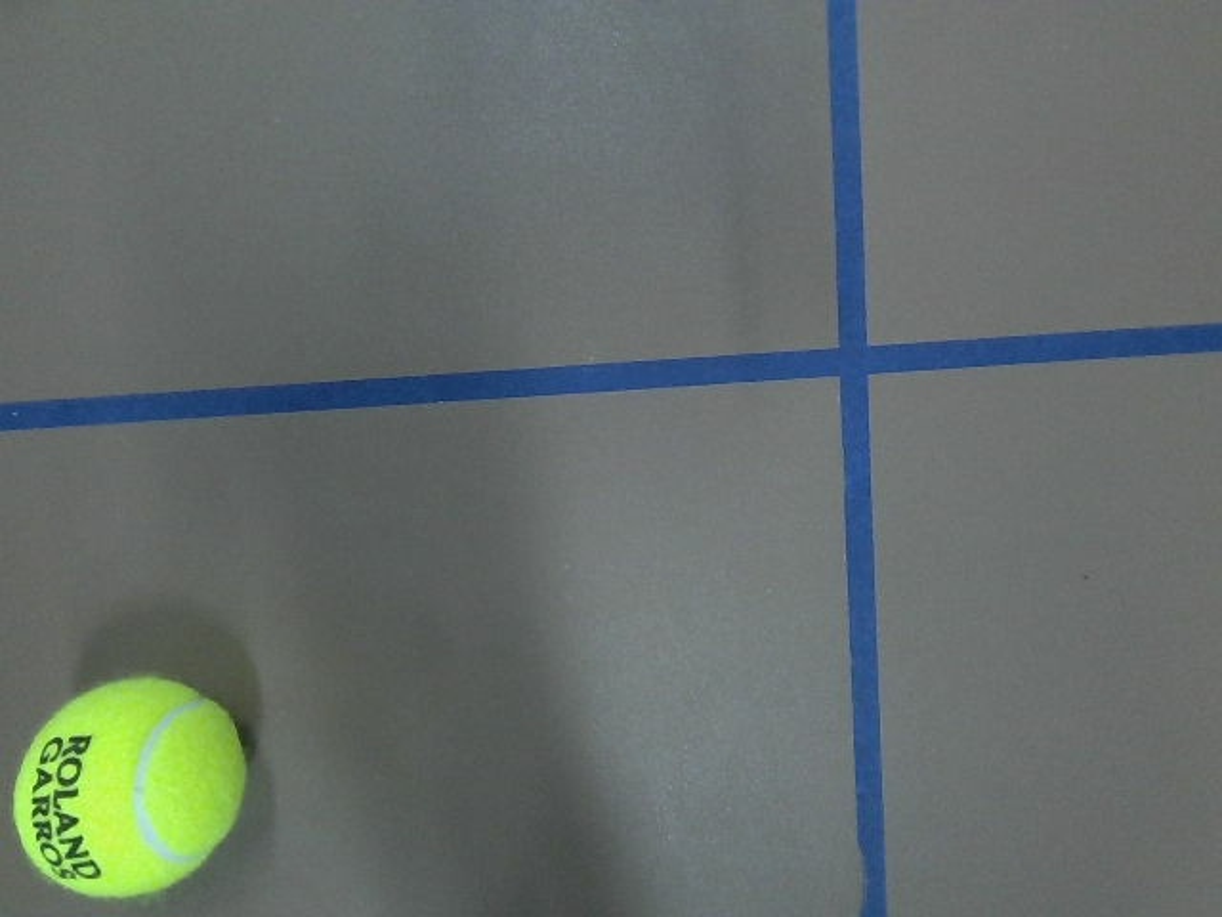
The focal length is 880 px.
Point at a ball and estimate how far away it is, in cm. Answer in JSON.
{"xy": [128, 788], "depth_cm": 26.9}
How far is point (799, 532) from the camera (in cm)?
32.3
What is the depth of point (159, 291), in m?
0.316
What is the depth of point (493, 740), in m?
0.331
